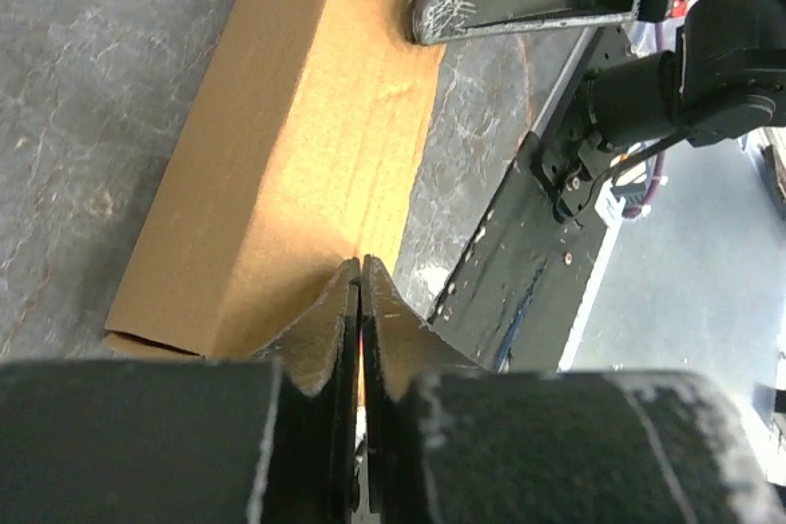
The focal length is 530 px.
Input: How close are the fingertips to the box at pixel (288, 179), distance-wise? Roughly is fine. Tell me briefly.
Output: The distance from the fingertips to the box at pixel (288, 179) is 3 centimeters.
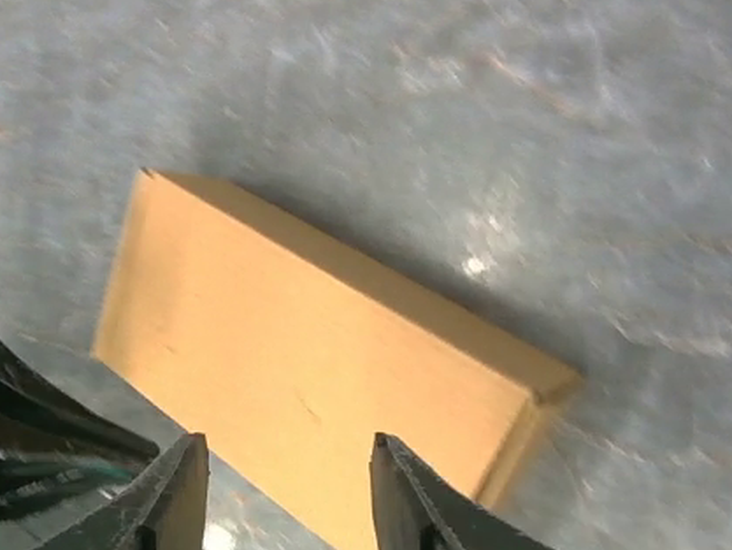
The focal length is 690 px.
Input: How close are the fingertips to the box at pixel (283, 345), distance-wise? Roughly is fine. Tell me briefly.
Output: The distance from the fingertips to the box at pixel (283, 345) is 10 centimeters.
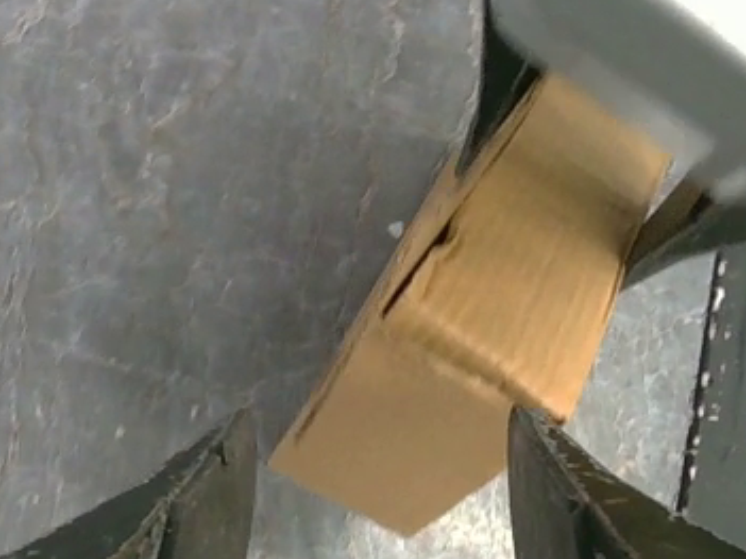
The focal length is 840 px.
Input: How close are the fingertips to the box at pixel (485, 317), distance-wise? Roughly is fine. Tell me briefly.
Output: The distance from the fingertips to the box at pixel (485, 317) is 5 centimeters.
